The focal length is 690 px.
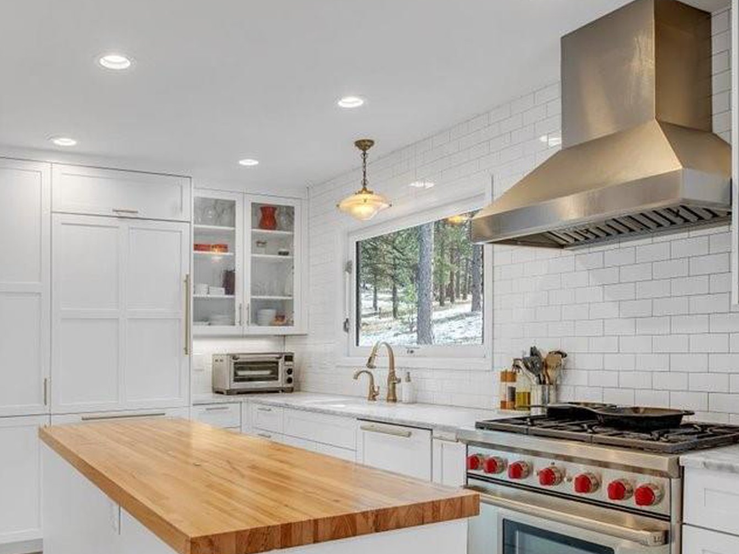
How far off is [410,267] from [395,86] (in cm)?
143

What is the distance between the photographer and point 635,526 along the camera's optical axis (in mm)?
2397

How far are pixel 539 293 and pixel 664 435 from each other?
1.27 metres

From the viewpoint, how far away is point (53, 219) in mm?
4312

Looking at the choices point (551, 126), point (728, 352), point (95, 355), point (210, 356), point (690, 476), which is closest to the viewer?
point (690, 476)

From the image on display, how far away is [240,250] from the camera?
17.7 feet

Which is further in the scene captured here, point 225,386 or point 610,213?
point 225,386

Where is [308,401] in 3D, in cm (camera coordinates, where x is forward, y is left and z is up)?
(474, 43, -87)

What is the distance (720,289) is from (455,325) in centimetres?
165

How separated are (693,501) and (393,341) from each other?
2.63m

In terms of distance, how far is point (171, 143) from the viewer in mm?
4365

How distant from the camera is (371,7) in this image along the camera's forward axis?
276cm

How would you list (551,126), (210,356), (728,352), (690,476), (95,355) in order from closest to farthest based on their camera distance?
(690,476), (728,352), (551,126), (95,355), (210,356)

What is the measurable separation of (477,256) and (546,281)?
64 centimetres

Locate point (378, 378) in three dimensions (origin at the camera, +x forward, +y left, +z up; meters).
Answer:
(4.81, -0.05, -0.72)

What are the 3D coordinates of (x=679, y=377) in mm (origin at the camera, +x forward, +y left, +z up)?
(3019, -1259, -432)

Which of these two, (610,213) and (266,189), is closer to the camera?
(610,213)

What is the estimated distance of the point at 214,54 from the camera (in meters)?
3.11

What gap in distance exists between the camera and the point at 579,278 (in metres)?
3.46

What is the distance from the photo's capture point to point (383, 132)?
435 cm

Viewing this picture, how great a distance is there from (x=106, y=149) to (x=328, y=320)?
2.05m

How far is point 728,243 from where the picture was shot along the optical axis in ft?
9.44
